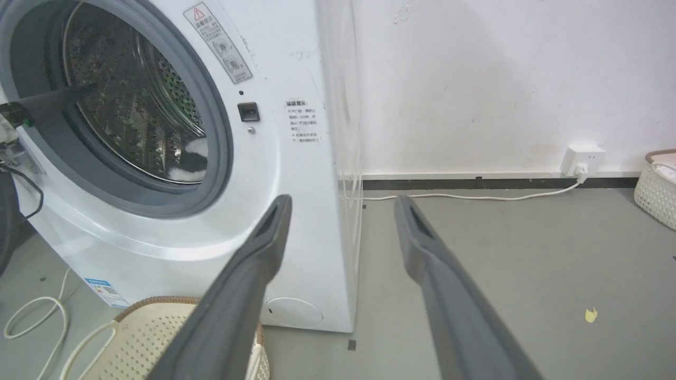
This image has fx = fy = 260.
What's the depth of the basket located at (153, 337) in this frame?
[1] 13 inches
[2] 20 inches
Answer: 2
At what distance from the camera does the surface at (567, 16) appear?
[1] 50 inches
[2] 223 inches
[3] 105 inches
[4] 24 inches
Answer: 4
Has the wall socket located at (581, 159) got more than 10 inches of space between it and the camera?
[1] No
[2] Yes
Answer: 2
